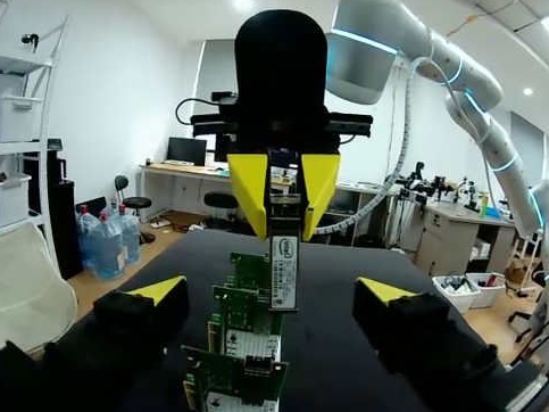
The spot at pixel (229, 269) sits 52.4 cm from the camera.
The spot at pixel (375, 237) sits 262.7 cm from the camera.
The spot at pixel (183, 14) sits 194.5 cm from the camera.
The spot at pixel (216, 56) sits 281.1 cm from the camera.
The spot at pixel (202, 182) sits 321.2 cm from the camera.
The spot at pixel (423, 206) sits 186.8 cm from the camera.
